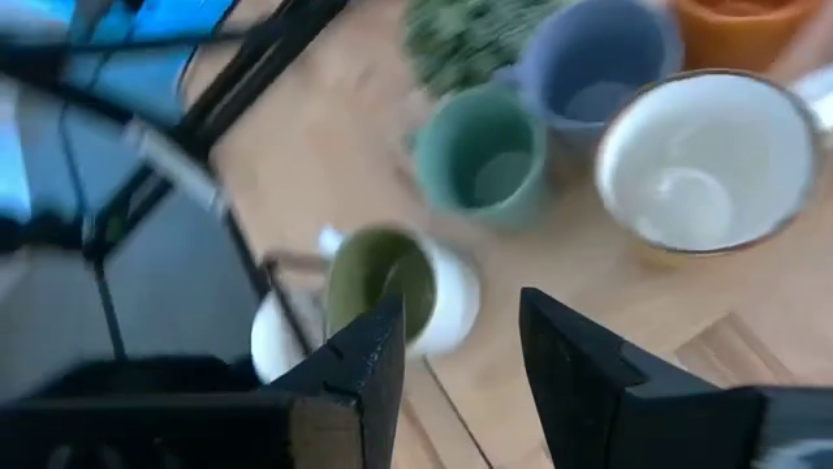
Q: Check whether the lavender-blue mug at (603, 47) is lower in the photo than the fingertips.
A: No.
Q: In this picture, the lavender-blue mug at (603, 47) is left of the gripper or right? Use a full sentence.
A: Horizontally, the lavender-blue mug at (603, 47) is offset from the gripper to the right.
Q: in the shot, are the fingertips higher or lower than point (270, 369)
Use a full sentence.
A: The fingertips are higher in the shot.
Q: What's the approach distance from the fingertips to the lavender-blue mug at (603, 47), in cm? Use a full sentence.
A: Along the tool axis, the lavender-blue mug at (603, 47) sits beyond the tool tip by 21.4 cm.
